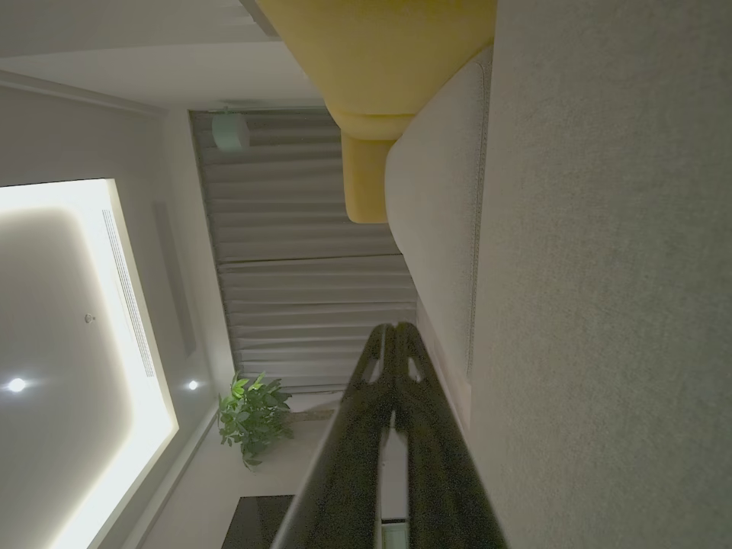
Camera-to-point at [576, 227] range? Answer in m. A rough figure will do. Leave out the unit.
0.2

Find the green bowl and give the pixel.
not found

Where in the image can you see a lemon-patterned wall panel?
no lemon-patterned wall panel in view

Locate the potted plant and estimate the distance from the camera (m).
[252, 415], 3.4 m

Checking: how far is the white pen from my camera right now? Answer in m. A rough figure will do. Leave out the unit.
white pen not visible

